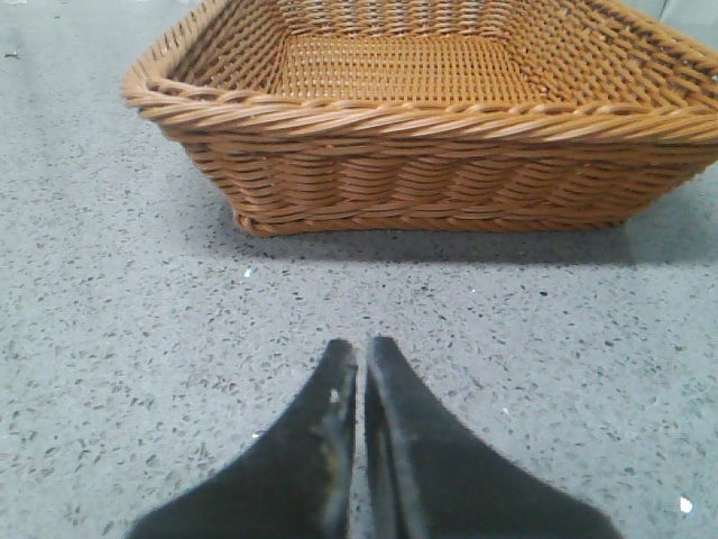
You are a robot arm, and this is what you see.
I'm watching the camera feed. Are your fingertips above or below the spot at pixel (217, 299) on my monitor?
Below
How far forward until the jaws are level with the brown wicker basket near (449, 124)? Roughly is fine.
8 cm
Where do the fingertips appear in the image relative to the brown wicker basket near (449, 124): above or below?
Below
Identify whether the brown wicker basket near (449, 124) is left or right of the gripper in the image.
Right
